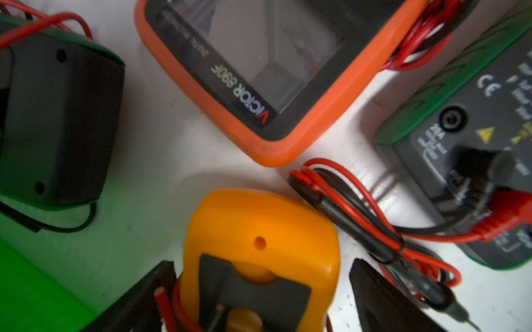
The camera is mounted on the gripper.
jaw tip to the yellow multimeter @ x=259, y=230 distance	1.5 in
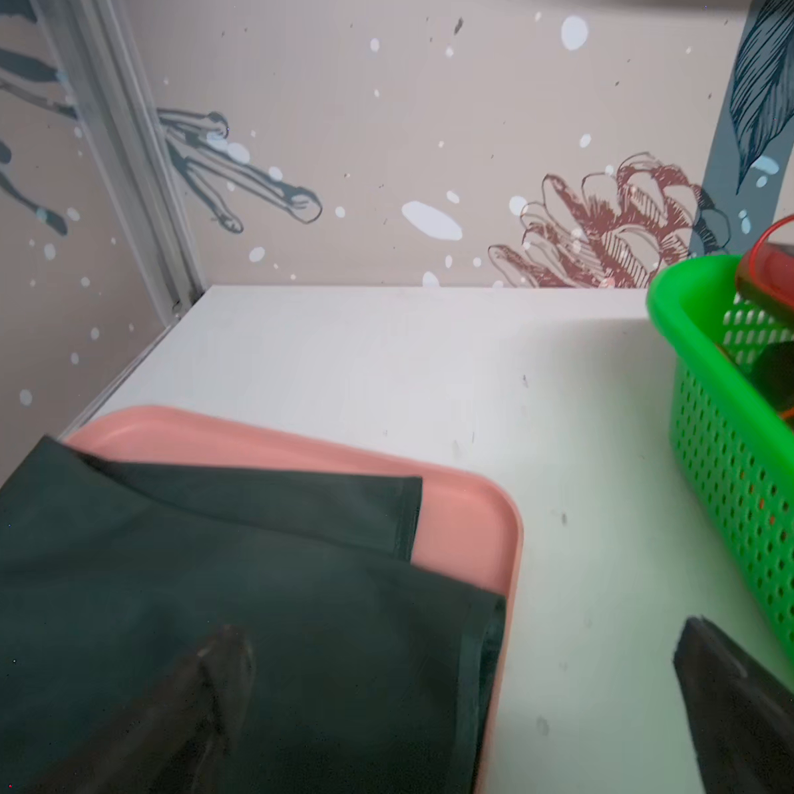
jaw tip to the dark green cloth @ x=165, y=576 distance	6.3 in
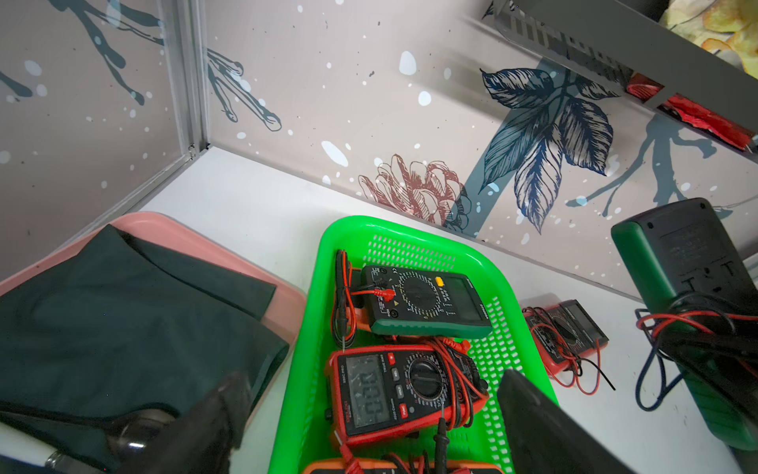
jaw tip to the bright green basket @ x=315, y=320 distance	6.3 in
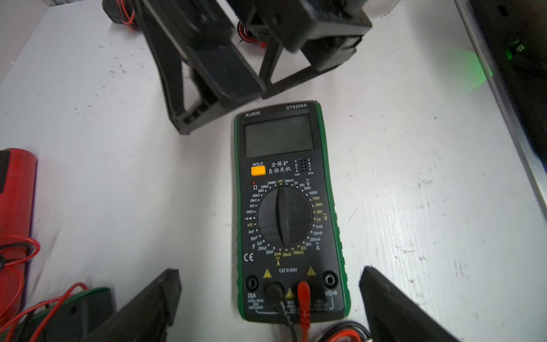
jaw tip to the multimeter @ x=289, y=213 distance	2.3 in
